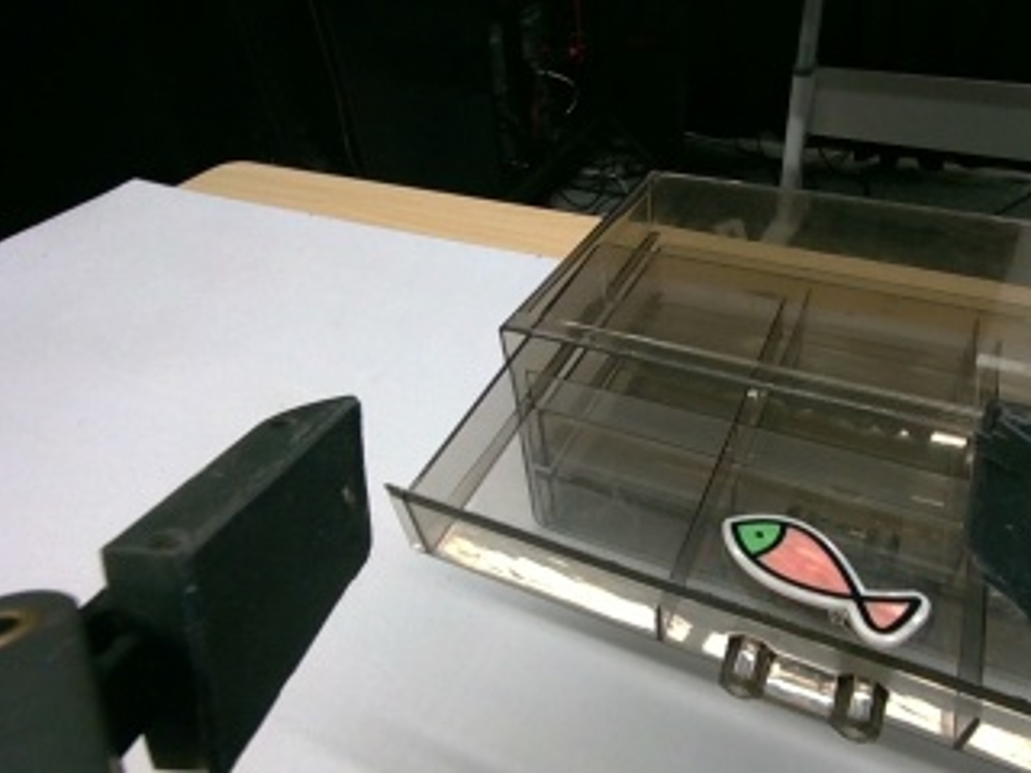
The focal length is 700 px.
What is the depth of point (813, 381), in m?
0.200
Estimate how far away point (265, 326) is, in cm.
42.2
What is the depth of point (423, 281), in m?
0.451
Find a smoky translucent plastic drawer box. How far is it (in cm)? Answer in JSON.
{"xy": [739, 362], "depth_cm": 20.7}
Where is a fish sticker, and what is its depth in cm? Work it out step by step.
Location: (787, 555)
Opposite edges: (725, 519), (913, 632)
Apparent size = sqrt((913 - 725)**2 + (632 - 519)**2) = 219 px
Physical size ~ 5.6 cm
Depth = focal length * physical size / apparent size = 700 * 5.6 / 219 = 17.9 cm
